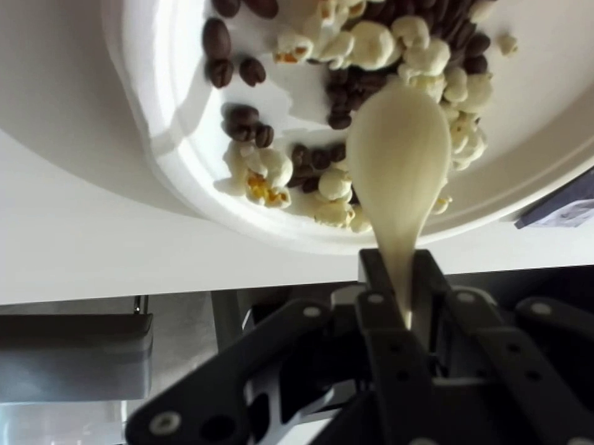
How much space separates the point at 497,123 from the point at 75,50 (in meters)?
0.165

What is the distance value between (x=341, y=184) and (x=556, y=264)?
25.8cm

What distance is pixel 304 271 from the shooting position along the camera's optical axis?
0.284 m

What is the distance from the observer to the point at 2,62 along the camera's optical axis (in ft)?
0.454

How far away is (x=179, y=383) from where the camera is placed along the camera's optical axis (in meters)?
0.095

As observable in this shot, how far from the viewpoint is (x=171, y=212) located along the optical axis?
0.212m

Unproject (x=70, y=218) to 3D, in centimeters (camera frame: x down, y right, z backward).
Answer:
(-0.2, -9.8, -20.1)

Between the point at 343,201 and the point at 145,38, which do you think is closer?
the point at 145,38

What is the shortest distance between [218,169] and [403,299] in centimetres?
8.2

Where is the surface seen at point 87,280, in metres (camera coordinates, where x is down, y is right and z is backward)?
(0.031, -0.110, -0.244)

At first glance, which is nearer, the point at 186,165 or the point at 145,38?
the point at 145,38

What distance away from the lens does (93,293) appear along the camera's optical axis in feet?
0.839

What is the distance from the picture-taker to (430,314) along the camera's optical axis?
0.449 feet

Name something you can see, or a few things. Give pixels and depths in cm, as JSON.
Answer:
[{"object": "white plate", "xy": [554, 68], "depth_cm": 17.6}, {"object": "white spoon", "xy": [400, 148], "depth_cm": 15.1}]

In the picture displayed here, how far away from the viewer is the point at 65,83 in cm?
14.8

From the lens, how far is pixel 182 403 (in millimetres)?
89

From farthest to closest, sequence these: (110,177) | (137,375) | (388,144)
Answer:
(137,375)
(110,177)
(388,144)

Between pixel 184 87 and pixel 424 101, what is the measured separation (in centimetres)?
7.7
